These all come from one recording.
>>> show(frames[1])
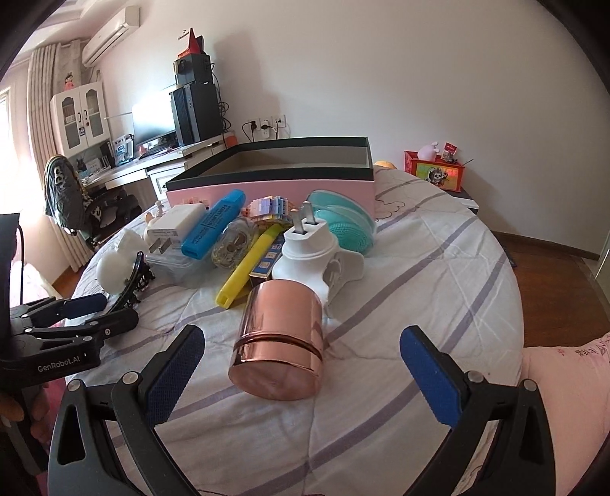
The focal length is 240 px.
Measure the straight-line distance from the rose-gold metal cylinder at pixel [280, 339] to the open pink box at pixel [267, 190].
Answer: 195 mm
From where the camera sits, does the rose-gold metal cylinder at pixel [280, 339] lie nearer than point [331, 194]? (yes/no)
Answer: yes
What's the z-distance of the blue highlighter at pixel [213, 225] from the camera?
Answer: 193 mm
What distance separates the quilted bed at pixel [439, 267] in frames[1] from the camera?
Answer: 174 mm
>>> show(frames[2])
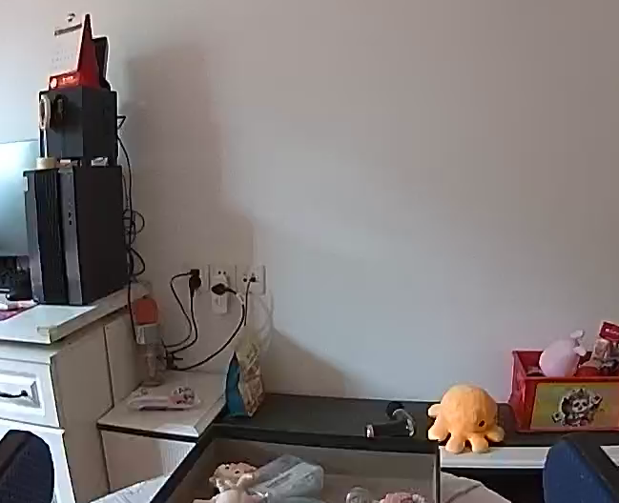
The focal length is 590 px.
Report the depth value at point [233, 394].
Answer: 1551 mm
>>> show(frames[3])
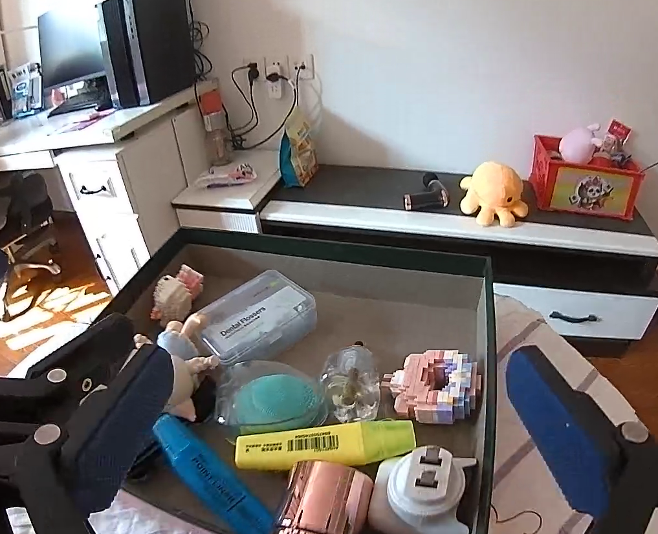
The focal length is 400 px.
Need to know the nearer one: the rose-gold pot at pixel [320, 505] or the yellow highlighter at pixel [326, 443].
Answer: the rose-gold pot
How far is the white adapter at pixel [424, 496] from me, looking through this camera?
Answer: 157 mm
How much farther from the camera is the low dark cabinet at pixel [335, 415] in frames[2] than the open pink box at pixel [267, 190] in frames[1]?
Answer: 1319 mm
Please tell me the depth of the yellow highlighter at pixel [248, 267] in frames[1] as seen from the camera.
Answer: 177 mm
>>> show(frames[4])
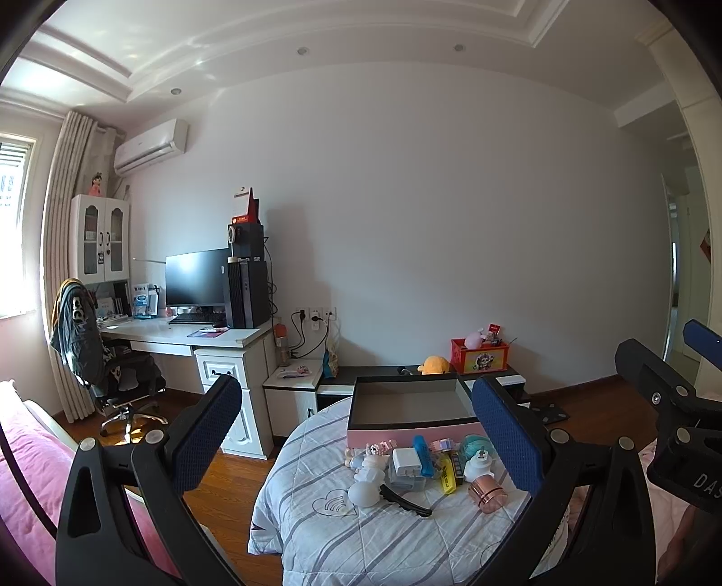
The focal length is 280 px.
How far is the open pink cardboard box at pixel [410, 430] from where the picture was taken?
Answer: 478 mm
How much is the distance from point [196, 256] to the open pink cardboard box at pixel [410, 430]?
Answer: 1668 mm
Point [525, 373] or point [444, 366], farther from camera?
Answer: point [525, 373]
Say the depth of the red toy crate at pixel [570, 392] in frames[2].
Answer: 1379 mm
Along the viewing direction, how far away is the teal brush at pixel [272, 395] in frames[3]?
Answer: 236 mm
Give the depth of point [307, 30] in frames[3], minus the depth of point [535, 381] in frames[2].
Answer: -296 mm
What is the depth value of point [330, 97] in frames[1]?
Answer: 1117 mm
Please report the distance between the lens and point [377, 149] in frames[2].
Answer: 1609 mm
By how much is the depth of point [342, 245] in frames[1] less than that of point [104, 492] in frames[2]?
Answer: 1264 mm
